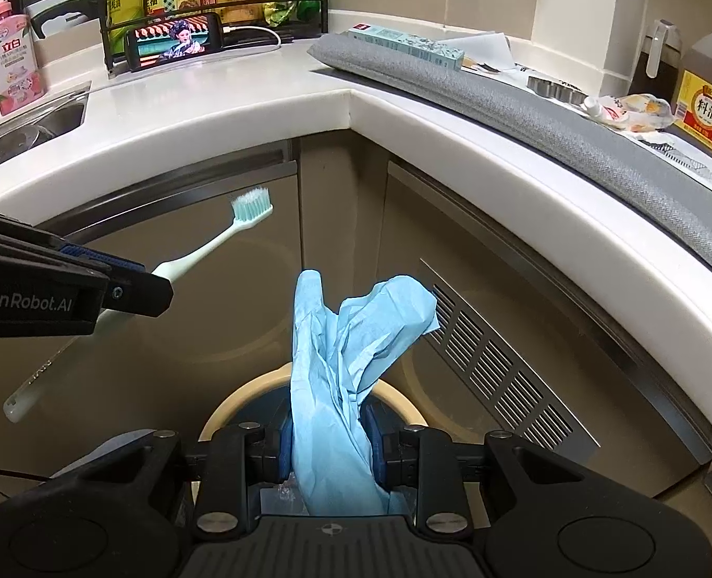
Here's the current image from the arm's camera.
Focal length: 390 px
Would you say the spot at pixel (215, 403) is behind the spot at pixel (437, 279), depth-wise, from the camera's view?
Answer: Yes
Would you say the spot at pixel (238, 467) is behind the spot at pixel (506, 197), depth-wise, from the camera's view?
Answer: No
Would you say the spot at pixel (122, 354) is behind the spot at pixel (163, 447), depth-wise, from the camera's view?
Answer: Yes
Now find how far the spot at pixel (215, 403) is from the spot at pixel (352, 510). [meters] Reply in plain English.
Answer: I'd say 0.46 m.
